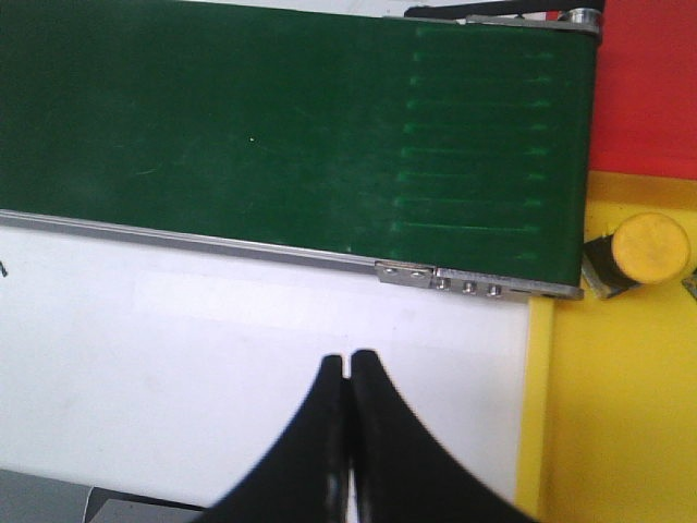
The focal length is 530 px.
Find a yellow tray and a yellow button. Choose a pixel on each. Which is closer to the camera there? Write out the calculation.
Yellow tray: at (608, 438), depth ≈ 33.4 cm
Yellow button: at (649, 242), depth ≈ 28.0 cm
Compare the depths: 28.0 < 33.4
Closer: yellow button
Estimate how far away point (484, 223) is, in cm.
29.8
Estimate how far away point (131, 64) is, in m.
0.337
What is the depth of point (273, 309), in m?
0.372
